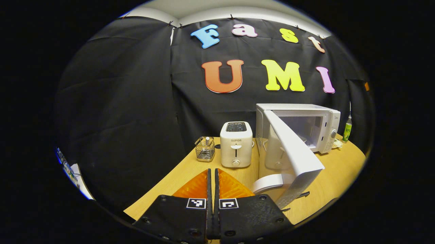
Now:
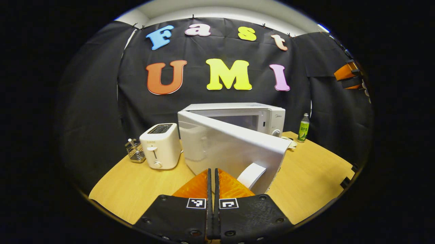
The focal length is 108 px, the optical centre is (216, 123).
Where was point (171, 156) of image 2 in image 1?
[249, 155]
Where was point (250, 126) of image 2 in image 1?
[312, 126]
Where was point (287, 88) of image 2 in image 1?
[333, 90]
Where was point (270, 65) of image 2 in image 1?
[317, 68]
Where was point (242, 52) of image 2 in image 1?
[291, 54]
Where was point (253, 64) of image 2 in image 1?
[302, 66]
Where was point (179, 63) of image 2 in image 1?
[237, 63]
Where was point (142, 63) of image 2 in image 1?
[195, 61]
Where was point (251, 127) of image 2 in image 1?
[313, 127]
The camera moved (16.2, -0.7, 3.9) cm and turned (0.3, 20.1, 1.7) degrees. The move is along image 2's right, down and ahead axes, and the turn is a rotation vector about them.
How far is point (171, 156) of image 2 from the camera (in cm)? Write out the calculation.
In image 1: (249, 155)
Lens distortion: too large to triangulate
Depth by eye ≈ 36.4 cm
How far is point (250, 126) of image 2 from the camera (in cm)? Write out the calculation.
In image 1: (312, 126)
Lens distortion: too large to triangulate
Depth by eye ≈ 45.8 cm
